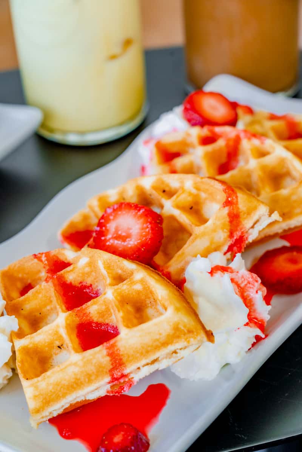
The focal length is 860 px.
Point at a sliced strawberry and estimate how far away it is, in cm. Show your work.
Pixel: (129, 232)
Edge pixels: (95, 229), (163, 235)
Apparent span = sqrt((163 - 95)^2 + (235 - 229)^2) = 68 px
Actual span ≈ 3.0 cm
Distance from the camera = focal length * actual span / apparent span = 860 * 3.0 / 68 = 37.9 cm
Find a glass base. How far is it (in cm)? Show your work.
Pixel: (93, 135)
Edge pixels: (39, 135), (142, 122)
Apparent span = sqrt((142 - 39)^2 + (135 - 122)^2) = 104 px
Actual span ≈ 6.6 cm
Distance from the camera = focal length * actual span / apparent span = 860 * 6.6 / 104 = 54.6 cm
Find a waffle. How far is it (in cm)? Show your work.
Pixel: (181, 217)
Edge pixels: (76, 214), (277, 217)
Apparent span = sqrt((277 - 76)^2 + (217 - 214)^2) = 201 px
Actual span ≈ 9.4 cm
Distance from the camera = focal length * actual span / apparent span = 860 * 9.4 / 201 = 40.2 cm
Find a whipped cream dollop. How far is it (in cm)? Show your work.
Pixel: (222, 313)
Edge pixels: (211, 379), (237, 254)
Apparent span = sqrt((237 - 211)^2 + (379 - 254)^2) = 128 px
Actual span ≈ 5.4 cm
Distance from the camera = focal length * actual span / apparent span = 860 * 5.4 / 128 = 36.3 cm
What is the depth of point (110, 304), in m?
0.360
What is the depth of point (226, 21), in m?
0.522
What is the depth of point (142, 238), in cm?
37.9
